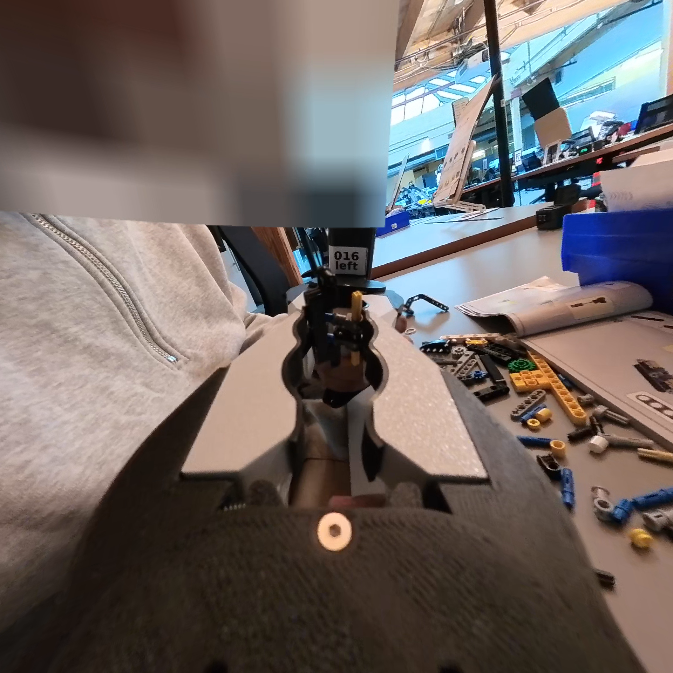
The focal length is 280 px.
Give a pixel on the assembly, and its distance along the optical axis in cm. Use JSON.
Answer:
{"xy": [340, 335], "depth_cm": 13.5}

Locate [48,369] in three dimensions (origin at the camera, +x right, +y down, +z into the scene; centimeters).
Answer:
(-14.9, 1.7, 14.6)

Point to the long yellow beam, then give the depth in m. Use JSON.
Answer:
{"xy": [550, 386], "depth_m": 0.235}

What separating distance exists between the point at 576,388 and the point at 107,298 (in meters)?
0.353

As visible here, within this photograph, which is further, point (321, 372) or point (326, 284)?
point (321, 372)

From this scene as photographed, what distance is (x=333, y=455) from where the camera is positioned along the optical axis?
0.256 metres

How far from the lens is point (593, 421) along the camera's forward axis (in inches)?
7.57

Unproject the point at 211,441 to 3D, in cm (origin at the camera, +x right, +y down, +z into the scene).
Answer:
(-3.1, 2.6, 6.9)

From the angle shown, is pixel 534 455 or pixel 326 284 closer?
pixel 326 284

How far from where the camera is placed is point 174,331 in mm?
235

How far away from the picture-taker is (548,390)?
238mm

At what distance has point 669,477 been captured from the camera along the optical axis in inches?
6.02

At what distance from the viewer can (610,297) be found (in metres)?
0.287

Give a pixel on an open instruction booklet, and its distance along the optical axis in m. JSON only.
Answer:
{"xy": [546, 309], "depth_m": 0.297}

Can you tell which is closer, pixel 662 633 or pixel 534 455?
pixel 662 633

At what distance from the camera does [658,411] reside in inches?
7.19

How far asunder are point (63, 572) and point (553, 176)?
328.2 cm

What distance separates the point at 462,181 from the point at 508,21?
6.432 meters

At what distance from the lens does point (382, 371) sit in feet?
0.313

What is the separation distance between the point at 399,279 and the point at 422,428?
727 millimetres
